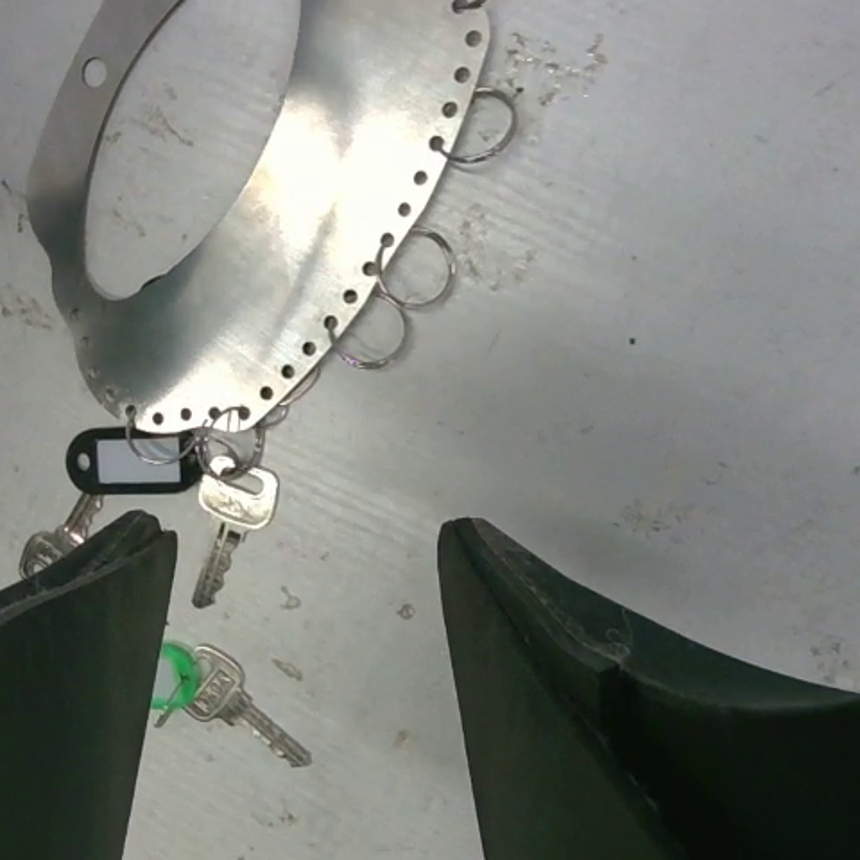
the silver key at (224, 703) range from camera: 26.1 cm
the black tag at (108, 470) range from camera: 25.8 cm
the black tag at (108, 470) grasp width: 2.1 cm
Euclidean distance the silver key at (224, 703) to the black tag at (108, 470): 8.7 cm
